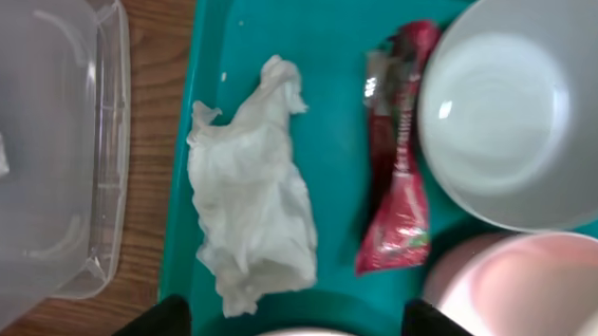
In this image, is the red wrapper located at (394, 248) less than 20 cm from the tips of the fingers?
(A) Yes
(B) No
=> (A)
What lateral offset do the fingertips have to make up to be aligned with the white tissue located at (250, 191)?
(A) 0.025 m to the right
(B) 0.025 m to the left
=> (B)
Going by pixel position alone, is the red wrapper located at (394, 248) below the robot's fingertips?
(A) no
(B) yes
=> (A)
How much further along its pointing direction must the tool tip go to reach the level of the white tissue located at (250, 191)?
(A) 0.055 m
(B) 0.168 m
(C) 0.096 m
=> (C)
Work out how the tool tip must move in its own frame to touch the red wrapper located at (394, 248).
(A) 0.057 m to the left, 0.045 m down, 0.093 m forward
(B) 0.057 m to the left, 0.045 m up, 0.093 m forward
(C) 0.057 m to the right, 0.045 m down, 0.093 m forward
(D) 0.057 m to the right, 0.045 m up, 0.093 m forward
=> (C)
